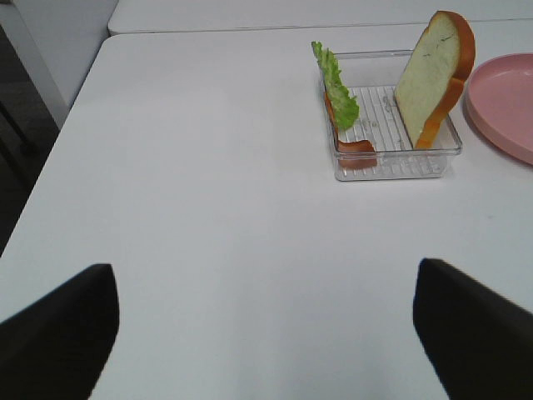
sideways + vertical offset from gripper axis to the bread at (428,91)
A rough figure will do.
19 cm right, 0 cm up

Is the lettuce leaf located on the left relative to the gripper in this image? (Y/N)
N

